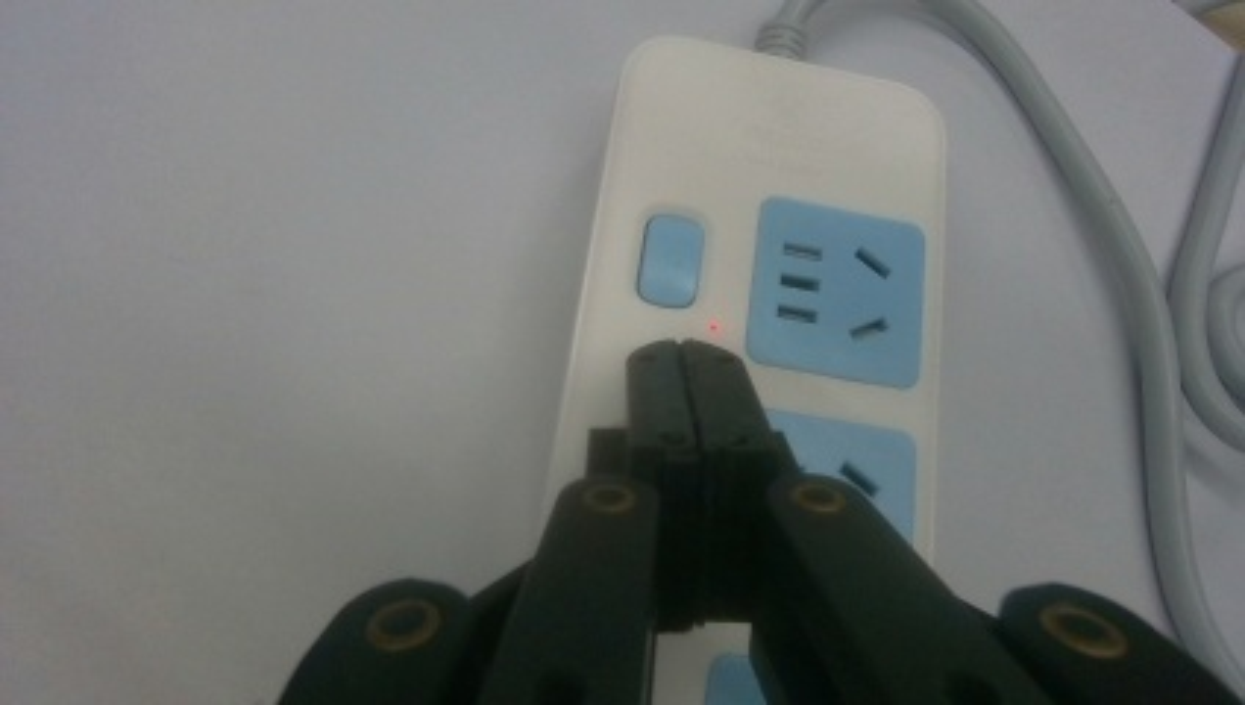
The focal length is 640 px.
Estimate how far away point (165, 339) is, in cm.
13.7
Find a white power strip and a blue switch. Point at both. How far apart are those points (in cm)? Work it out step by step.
White power strip: at (764, 233), depth: about 12.6 cm
Blue switch: at (668, 259), depth: about 12.3 cm
Offset across the image: about 2.0 cm
Depth offset = 12.6 - 12.3 = 0.3 cm
Straight-line distance = sqrt(offset across the image^2 + depth offset^2) = sqrt(2.0^2 + 0.3^2) = 2.0 cm
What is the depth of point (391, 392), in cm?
14.1
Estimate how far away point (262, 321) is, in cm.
14.1
